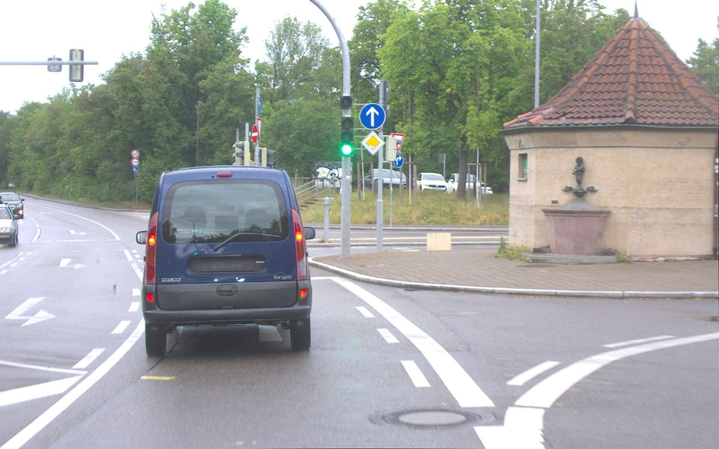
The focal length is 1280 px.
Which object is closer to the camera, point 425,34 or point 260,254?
point 260,254

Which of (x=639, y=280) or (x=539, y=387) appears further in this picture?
(x=639, y=280)

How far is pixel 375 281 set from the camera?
2233 cm

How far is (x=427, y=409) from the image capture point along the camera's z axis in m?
9.23

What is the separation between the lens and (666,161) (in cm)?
2421

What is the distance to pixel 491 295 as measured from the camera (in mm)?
19776

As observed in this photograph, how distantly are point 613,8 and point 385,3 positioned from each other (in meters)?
12.9

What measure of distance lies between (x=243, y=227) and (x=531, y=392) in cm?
307

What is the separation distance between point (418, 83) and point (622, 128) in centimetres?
3404

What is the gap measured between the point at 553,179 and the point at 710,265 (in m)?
3.49

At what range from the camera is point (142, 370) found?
38.3 feet

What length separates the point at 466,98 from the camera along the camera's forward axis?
59.1m

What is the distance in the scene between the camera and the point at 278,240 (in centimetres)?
1155

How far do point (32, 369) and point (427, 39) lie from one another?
153 ft

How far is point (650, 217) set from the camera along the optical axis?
79.4 ft

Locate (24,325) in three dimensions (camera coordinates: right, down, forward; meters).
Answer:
(-4.11, 1.30, 15.86)

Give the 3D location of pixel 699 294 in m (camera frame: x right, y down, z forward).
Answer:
(5.04, 1.09, 18.87)

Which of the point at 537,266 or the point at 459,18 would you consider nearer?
the point at 537,266

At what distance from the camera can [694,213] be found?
2432 cm

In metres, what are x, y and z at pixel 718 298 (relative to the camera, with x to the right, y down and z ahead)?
(5.29, 1.14, 18.77)

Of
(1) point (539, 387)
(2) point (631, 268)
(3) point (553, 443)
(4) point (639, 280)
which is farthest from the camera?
(2) point (631, 268)

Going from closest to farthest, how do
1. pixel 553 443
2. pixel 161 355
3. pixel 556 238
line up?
pixel 553 443 < pixel 161 355 < pixel 556 238

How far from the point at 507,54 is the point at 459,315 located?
140 feet
